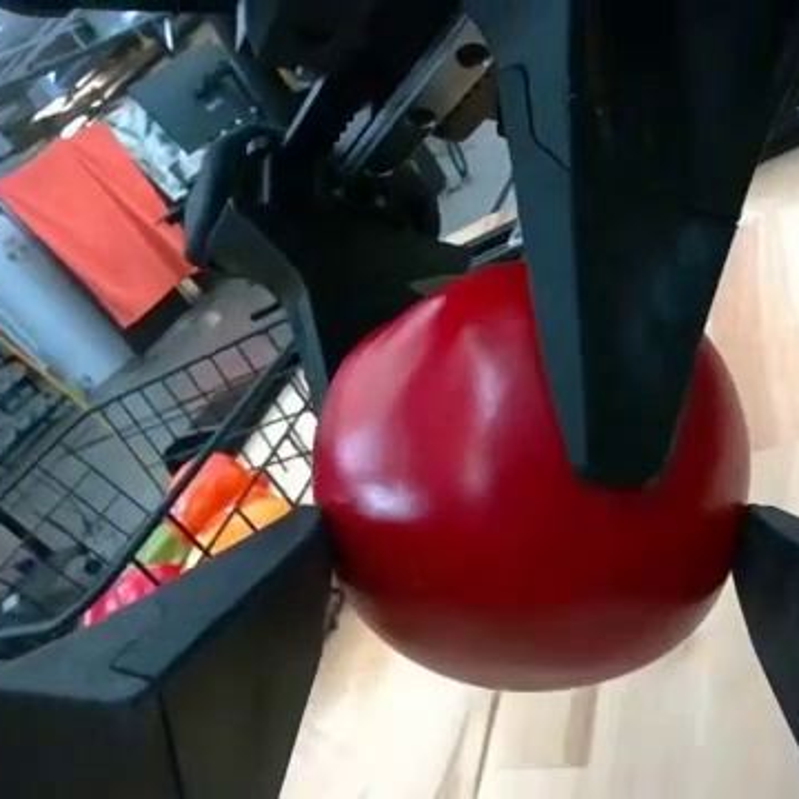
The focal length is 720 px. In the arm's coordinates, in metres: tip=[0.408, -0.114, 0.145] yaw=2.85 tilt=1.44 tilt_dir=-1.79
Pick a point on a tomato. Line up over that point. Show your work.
Tomato: pixel (531, 575)
Where the gripper would land: (536, 531)
Error right in the picture: about 0.001 m
Error up in the picture: about -0.018 m
Picture right, in the arm's axes = (cos(yaw), sin(yaw)) = (cos(2.85), sin(2.85)) = (-0.958, 0.287)
Picture up, in the arm's axes = (-sin(yaw), cos(yaw)) = (-0.287, -0.958)
Move = error right * picture right + error up * picture up = 0.001 * (-0.958, 0.287) + (-0.018) * (-0.287, -0.958) = (0.004, 0.018) m
New position = tip + move = (0.408, -0.114) + (0.004, 0.018) = (0.412, -0.096) m
Distance to move = sqrt(0.004^2 + 0.018^2) = 0.018 m
Lined up already (within 0.02 m)? 0.018 < 0.02, so yes
